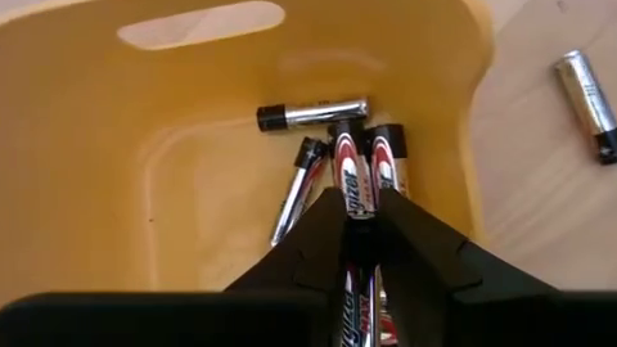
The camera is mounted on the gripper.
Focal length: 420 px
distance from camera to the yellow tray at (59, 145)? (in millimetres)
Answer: About 141 mm.
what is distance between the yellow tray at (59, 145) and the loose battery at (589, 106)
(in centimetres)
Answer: Roughly 18.8 cm in a straight line.
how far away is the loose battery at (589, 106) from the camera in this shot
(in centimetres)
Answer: 15.1 cm or so.
